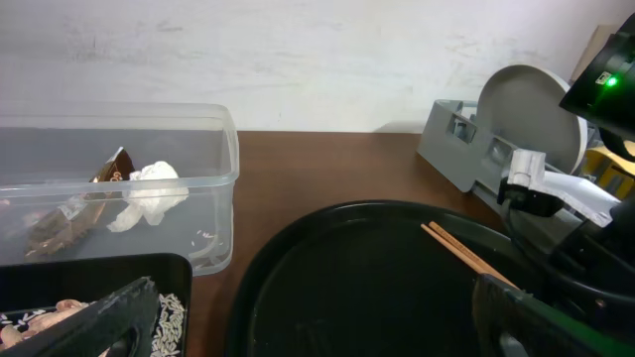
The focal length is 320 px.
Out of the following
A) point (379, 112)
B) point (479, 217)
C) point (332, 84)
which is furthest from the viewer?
point (379, 112)

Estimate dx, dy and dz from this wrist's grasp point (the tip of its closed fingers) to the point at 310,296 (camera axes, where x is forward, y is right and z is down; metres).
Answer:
(0.210, -0.007, 0.077)

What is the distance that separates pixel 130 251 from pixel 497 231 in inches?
15.77

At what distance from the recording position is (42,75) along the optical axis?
1.648 feet

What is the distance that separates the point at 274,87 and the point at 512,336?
582 millimetres

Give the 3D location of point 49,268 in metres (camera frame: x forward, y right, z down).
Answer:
(0.243, -0.206, 0.068)

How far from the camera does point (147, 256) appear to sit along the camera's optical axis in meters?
0.263

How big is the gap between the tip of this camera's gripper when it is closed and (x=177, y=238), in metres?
0.214

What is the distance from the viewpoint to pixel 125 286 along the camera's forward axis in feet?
0.876

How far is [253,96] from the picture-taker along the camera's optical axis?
60.4cm

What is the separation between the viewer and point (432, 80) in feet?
2.238

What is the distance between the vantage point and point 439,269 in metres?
0.358

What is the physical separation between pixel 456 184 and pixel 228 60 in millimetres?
446

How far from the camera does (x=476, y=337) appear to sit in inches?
11.35

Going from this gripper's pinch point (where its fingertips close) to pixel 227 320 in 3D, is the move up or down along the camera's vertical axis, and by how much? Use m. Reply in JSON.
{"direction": "down", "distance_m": 0.079}

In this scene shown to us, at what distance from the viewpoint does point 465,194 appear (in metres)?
0.521

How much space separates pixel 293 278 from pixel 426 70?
53.5 cm

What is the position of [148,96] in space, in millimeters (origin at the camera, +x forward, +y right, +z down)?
(557, -296, -144)

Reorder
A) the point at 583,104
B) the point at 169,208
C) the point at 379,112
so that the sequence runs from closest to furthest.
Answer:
the point at 583,104 < the point at 169,208 < the point at 379,112

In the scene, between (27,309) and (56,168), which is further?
(56,168)

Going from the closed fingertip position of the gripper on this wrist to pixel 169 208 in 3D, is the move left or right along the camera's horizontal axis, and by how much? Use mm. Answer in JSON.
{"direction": "left", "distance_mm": 115}

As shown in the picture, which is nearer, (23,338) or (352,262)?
(23,338)

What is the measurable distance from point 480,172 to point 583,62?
0.510m

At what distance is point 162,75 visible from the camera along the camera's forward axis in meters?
0.546

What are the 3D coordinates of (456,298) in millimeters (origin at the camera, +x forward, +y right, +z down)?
(325, 140, 122)

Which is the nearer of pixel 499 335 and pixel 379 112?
pixel 499 335

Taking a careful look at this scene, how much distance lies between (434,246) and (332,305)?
0.161 m
